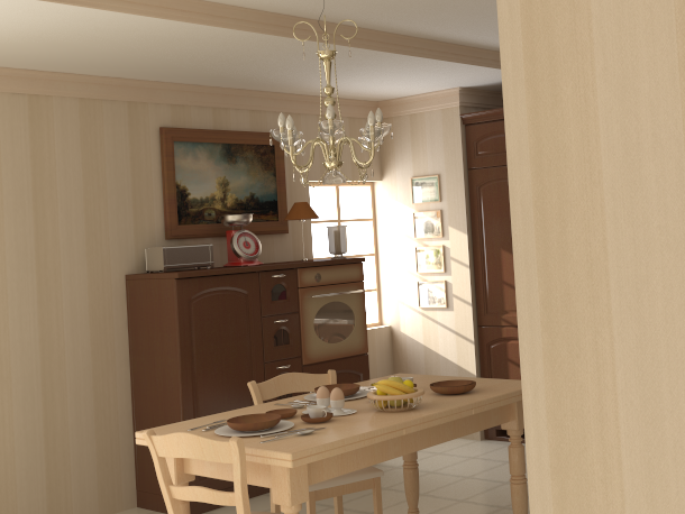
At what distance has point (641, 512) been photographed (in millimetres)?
1699

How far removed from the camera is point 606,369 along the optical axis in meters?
1.73

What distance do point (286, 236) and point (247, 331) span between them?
1.07m

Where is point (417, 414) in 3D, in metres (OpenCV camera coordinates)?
(0.29, 0.61, 3.92)

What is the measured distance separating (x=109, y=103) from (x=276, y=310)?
157cm

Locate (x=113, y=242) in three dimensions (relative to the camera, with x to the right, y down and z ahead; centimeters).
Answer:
(-132, -9, 590)

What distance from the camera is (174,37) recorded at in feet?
15.9

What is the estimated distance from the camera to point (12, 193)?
5.47 meters

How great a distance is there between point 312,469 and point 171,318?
2247 mm

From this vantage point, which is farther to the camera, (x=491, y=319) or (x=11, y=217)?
(x=491, y=319)

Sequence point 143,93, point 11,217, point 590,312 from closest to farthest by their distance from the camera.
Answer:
point 590,312
point 11,217
point 143,93

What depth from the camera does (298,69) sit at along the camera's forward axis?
232 inches

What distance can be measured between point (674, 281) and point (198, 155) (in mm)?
4952

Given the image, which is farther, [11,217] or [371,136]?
[11,217]

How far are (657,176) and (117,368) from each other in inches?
185

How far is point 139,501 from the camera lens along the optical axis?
5947 millimetres

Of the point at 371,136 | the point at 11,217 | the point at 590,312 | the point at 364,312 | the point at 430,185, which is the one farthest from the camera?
the point at 430,185

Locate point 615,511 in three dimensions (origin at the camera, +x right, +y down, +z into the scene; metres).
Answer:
(0.48, 0.44, 1.74)

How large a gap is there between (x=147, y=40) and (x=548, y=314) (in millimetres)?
3544

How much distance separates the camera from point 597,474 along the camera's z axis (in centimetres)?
176

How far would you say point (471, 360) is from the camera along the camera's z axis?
23.2ft

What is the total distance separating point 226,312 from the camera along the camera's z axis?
19.2ft

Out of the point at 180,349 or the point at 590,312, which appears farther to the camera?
the point at 180,349
